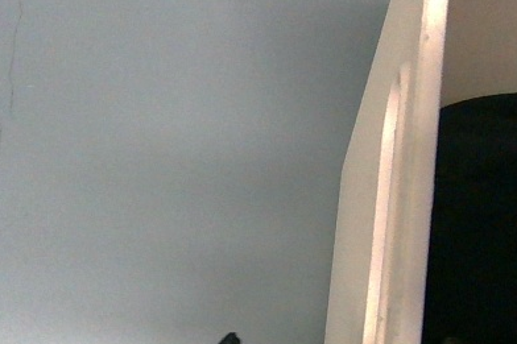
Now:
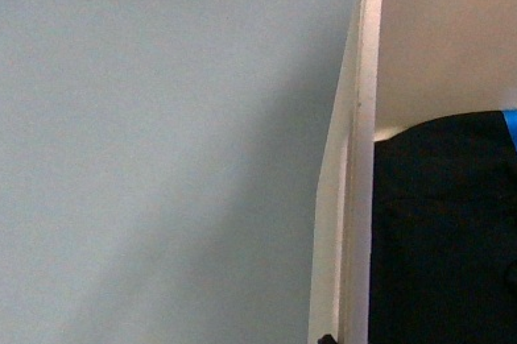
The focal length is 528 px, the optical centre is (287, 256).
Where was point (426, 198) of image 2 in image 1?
[458, 178]
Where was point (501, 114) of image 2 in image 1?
out of view
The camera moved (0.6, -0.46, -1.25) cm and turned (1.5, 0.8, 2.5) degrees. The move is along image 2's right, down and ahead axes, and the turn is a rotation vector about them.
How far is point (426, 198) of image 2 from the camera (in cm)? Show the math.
In image 1: (458, 178)
Lens distortion: small
With the camera's turn undone = (458, 178) rotated by (-1.5, -0.8, -2.5) degrees = (446, 185)
Disparity in x = 446 − 426 = 20 px
Pixels from centre = 446 − 287 = 159 px
Depth = (focal length × move right − pixels from centre × move ahead) ÷ disparity = (528 × 0.6 − 159 × (-1.25)) ÷ 20 = (316.8 − (-198.75)) ÷ 20 = 515.55 ÷ 20 = 25.8 cm
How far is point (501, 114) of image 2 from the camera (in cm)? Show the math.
In image 1: out of view, so can't triangulate
Estimated depth ≈ 28.0 cm
